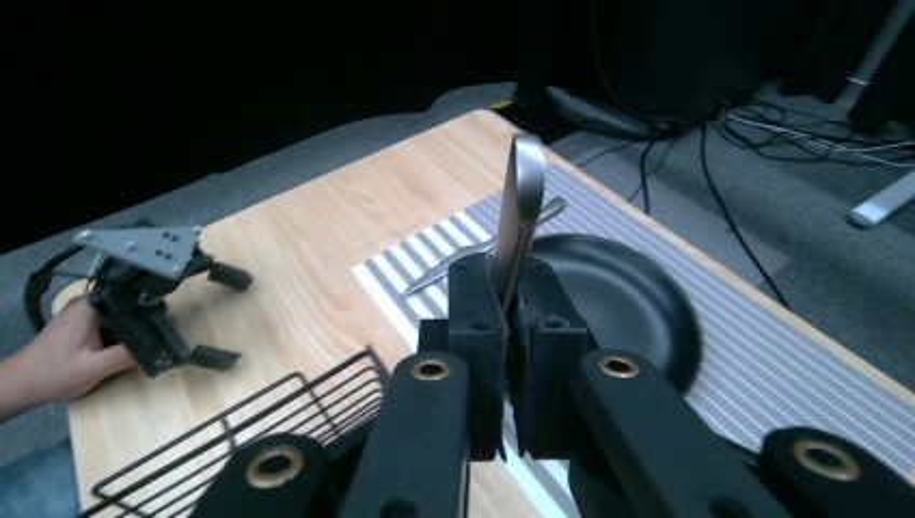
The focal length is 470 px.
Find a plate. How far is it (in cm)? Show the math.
Location: (631, 301)
Endpoints: (559, 235), (696, 373)
Size in pixels = sqrt((696 - 559)^2 + (373 - 235)^2) = 194 px
Actual size: about 18.2 cm
Distance from the camera = focal length * actual size / size in pixels = 470 * 18.2 / 194 = 44.1 cm
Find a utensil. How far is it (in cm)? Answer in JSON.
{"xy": [424, 281], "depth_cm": 49.1}
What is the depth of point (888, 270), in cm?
129.6
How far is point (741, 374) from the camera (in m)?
0.412
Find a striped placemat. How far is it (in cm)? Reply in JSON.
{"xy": [773, 383], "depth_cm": 40.6}
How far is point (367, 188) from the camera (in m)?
0.602
